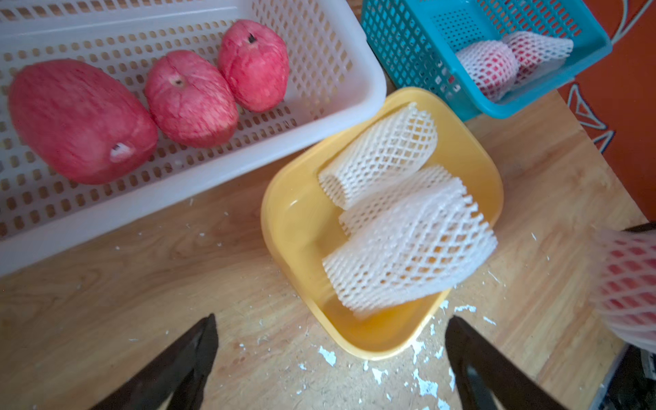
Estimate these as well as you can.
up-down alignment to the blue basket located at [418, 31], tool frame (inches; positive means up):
+5.0
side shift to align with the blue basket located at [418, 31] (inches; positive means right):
+3.8
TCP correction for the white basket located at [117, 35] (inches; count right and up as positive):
[-8.8, +4.8]
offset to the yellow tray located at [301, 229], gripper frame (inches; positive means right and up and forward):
[-1.2, -1.8, +5.3]
